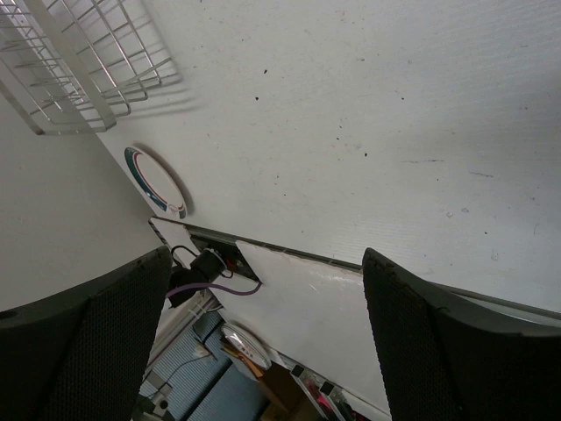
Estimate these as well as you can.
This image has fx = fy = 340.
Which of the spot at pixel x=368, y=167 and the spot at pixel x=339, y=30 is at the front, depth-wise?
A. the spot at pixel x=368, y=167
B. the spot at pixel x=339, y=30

B.

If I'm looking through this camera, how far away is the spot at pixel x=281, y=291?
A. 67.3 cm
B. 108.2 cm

A.

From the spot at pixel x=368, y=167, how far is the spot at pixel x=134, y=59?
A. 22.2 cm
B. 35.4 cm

B.

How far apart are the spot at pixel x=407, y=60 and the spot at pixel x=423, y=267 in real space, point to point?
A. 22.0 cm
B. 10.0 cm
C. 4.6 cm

A.

